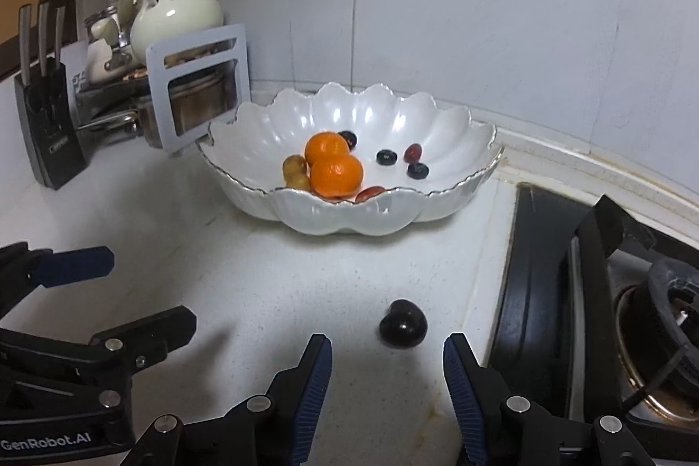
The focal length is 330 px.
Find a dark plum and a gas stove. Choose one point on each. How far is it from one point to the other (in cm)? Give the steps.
Dark plum: at (402, 321), depth ≈ 18.1 cm
Gas stove: at (663, 329), depth ≈ 14.3 cm
Gap across the image ≈ 16.1 cm
Depth gap = 18.1 − 14.3 = 3.8 cm
Straight-line distance = √(gap across the image² + depth gap²) = √(16.1² + 3.8²) = 16.5 cm
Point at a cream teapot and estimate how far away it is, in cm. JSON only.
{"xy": [177, 17], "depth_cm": 29.8}
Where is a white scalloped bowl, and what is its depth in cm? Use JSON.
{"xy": [330, 221], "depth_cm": 21.0}
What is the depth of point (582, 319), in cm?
19.3
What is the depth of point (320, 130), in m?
0.380
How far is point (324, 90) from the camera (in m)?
0.382
